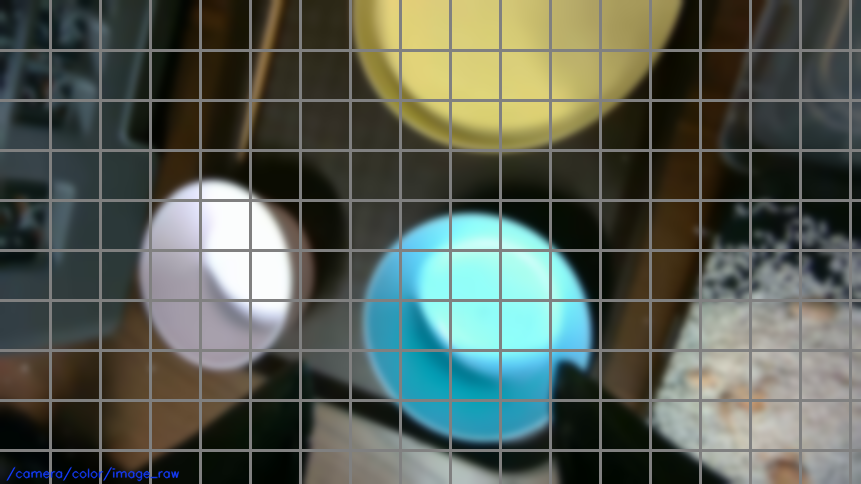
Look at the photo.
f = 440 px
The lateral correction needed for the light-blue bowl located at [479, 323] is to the right.
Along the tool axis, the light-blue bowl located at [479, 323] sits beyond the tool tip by 15.0 cm.
